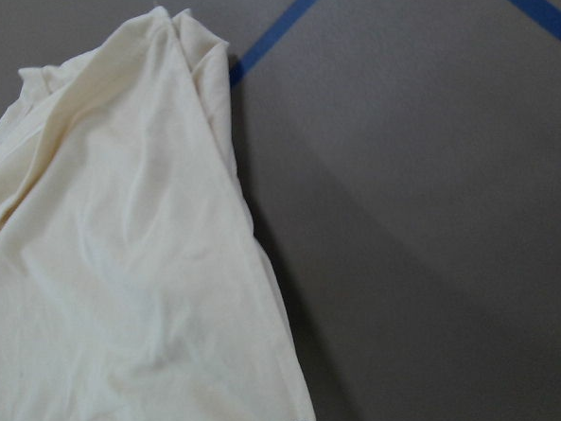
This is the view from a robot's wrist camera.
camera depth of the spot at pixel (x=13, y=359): 29.0 cm
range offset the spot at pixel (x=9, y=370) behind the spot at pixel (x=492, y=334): 9.4 cm
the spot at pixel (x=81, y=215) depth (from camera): 27.8 cm
